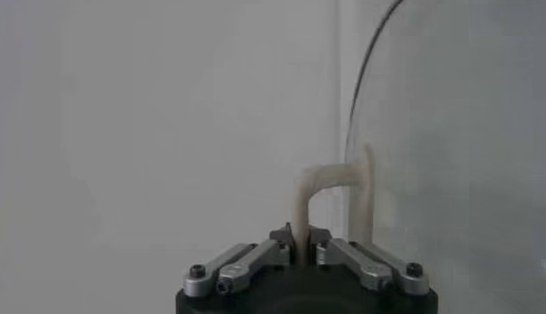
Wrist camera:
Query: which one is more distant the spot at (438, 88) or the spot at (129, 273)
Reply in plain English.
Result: The spot at (129, 273) is further away.
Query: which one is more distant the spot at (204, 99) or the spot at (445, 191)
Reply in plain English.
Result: The spot at (204, 99) is further away.
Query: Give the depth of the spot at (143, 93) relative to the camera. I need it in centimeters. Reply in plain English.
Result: The depth is 47.4cm.
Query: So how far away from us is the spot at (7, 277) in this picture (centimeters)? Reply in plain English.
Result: 46.8cm from the camera.
